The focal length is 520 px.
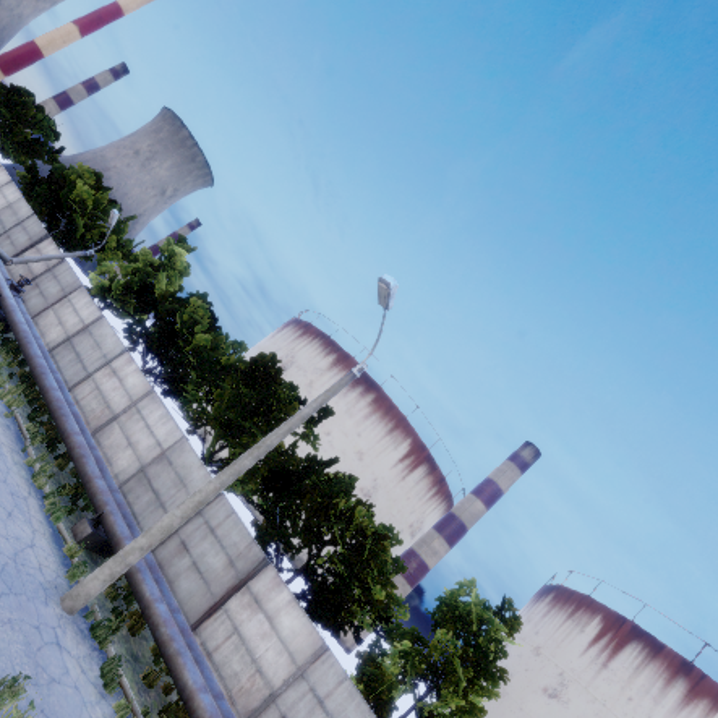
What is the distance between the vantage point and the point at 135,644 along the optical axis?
1365 centimetres

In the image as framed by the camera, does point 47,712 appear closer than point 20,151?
Yes

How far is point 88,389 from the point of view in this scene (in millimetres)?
21278

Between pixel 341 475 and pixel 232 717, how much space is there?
10.7 m

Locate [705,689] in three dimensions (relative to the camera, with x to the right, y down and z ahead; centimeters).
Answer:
(3867, 3690, 6454)

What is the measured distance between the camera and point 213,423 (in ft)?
69.2

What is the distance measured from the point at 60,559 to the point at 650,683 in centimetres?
7535

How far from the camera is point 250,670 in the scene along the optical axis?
14782 mm

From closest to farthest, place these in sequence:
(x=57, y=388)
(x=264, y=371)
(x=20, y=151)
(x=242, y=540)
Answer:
(x=242, y=540) < (x=57, y=388) < (x=264, y=371) < (x=20, y=151)

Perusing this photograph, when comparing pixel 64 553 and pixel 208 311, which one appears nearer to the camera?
pixel 64 553

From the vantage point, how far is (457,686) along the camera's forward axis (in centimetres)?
1626

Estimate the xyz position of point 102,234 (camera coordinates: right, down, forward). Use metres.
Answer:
(-17.82, -8.71, 34.09)

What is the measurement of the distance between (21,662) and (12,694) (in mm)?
900

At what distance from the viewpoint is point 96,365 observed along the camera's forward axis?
72.1 feet

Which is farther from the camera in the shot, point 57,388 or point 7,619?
point 57,388

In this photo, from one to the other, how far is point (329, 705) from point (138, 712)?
16.5ft

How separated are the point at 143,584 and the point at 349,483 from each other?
30.2ft

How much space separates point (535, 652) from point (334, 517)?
70843 mm

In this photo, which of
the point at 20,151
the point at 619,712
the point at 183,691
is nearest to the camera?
the point at 183,691

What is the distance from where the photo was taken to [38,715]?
849cm

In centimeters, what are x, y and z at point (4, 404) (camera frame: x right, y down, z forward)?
(-1160, 144, 1617)

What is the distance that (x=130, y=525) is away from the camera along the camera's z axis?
15.4 meters

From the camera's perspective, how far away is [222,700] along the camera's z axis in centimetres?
1274
